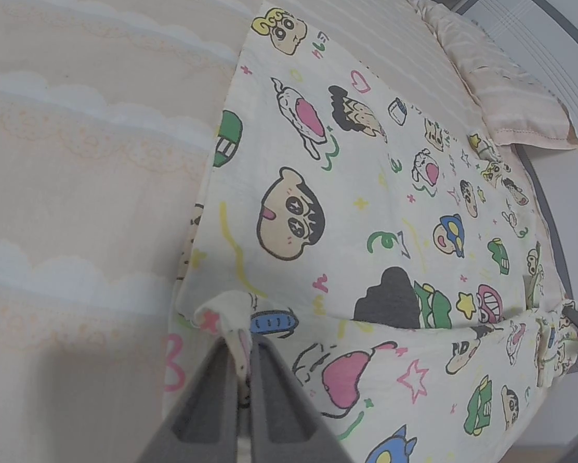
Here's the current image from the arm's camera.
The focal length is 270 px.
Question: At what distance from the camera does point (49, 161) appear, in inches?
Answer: about 3.0 in

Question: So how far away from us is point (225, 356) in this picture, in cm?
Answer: about 7.5 cm

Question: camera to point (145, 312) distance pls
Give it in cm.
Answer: about 8.6 cm

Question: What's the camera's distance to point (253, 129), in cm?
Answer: about 13.4 cm

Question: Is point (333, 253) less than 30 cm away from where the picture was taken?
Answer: yes

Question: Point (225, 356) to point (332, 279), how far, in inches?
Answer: about 2.7 in

